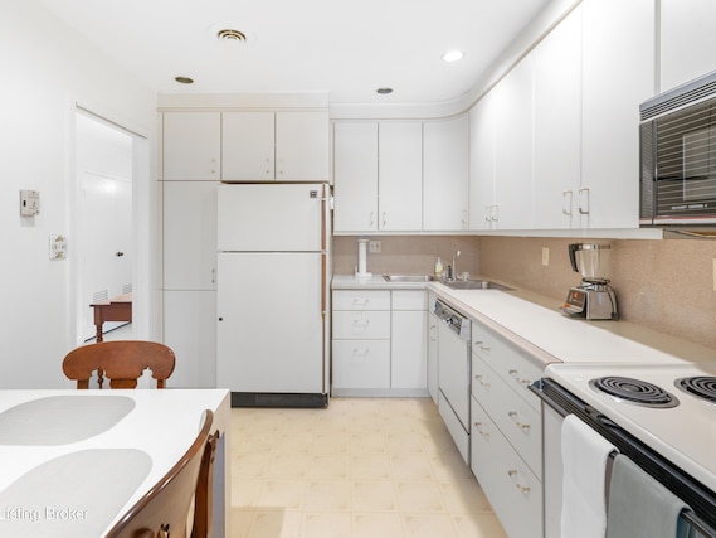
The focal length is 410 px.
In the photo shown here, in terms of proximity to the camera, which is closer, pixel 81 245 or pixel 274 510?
pixel 274 510

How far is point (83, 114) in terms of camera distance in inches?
89.3

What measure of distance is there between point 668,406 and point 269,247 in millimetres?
2464

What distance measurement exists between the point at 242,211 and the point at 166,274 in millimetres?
815

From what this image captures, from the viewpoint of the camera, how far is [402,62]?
2.61m

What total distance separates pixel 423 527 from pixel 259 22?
8.49 ft

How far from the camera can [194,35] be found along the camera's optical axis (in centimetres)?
224

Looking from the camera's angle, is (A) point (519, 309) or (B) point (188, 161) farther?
(B) point (188, 161)

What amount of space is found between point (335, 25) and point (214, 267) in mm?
1910

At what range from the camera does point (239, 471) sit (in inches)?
88.6

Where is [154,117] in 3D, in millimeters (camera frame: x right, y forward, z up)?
(-1540, 3051, 1139)

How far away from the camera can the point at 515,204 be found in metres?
2.32

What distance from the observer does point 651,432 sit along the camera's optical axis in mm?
867

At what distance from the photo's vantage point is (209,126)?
3118mm

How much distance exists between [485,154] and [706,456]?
2387mm

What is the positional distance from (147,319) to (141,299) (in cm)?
16

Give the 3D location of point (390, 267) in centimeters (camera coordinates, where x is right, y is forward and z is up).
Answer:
(30, 378, 1)

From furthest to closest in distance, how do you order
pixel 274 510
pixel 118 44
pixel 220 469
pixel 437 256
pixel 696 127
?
pixel 437 256 > pixel 118 44 > pixel 274 510 > pixel 220 469 > pixel 696 127

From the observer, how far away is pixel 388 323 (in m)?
3.21

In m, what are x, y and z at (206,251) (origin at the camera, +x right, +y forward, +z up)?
(-1.18, 3.15, 0.14)

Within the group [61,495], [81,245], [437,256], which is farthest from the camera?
[81,245]

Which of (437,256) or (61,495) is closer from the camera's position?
(61,495)

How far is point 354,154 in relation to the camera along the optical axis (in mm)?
3469
